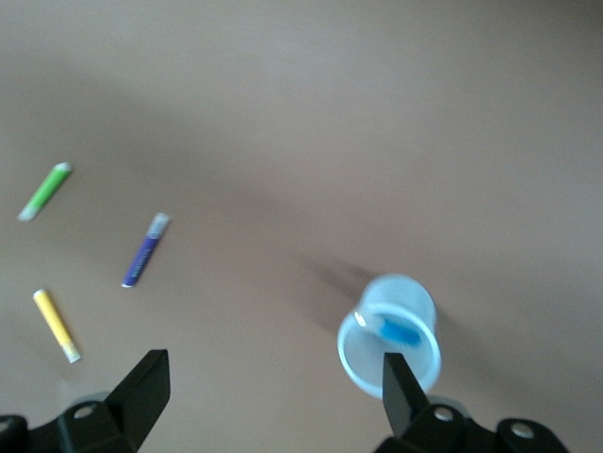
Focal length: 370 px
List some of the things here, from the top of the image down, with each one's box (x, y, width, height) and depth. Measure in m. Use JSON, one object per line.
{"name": "green marker", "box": [18, 162, 55, 60], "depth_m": 0.539}
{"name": "purple marker", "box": [122, 213, 49, 75], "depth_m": 0.496}
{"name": "clear blue plastic cup", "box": [337, 275, 104, 123], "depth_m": 0.345}
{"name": "yellow marker", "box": [33, 289, 48, 74], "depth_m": 0.603}

